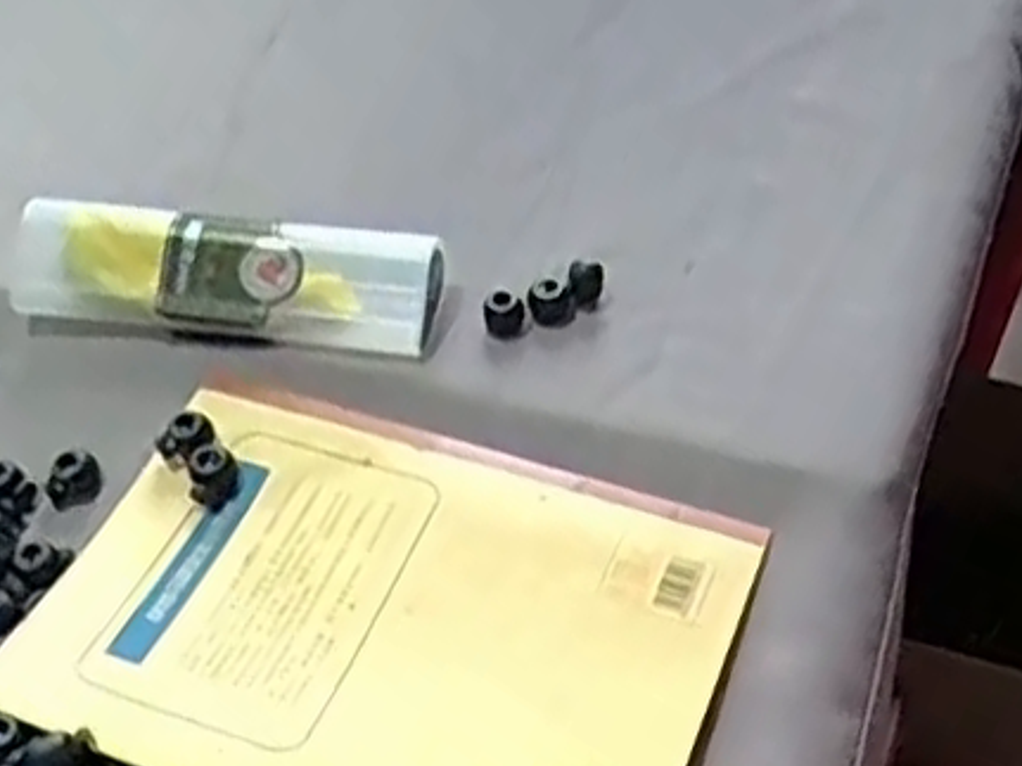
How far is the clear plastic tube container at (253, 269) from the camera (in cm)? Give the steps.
Edge pixels: (11, 253), (442, 296)
True size ≈ 15.4 cm
Size in the image = √((442 − 11)² + (296 − 253)²) = 433 px
Focal length ≈ 1380 px
Distance from the camera = focal length × true size / size in the image = 1380 × 15.4 / 433 = 49.1 cm
